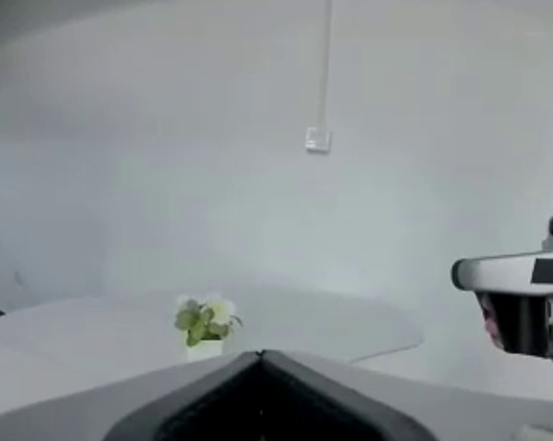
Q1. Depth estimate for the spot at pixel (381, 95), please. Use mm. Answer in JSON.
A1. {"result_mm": 1086}

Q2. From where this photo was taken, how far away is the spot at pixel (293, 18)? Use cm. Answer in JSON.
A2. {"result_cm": 112.8}

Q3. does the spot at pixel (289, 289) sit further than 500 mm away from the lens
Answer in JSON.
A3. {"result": true}

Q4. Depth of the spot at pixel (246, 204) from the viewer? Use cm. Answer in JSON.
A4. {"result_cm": 119.0}

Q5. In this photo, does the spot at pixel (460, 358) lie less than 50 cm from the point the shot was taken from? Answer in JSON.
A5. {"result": false}

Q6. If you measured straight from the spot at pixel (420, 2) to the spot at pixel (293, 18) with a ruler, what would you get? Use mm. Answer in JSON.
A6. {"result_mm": 590}

